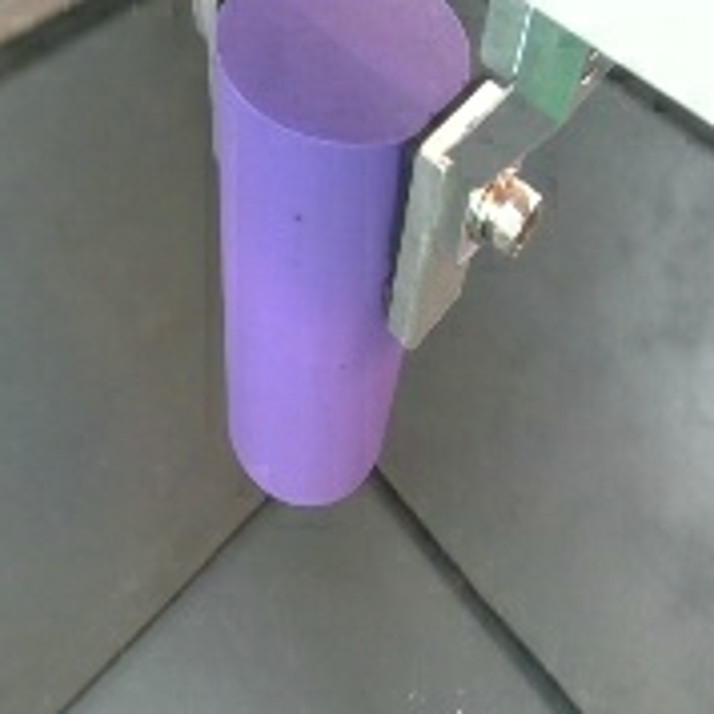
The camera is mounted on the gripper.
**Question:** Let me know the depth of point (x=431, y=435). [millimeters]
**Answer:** ~358 mm.

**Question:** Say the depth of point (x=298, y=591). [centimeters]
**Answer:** ~34.5 cm.

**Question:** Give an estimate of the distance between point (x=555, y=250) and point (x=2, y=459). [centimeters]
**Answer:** ~28.2 cm.

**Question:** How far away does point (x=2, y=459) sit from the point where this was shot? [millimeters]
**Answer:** ~273 mm.

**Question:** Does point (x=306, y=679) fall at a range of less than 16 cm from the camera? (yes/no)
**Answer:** No.

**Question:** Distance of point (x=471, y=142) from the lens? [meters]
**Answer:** ~0.110 m.

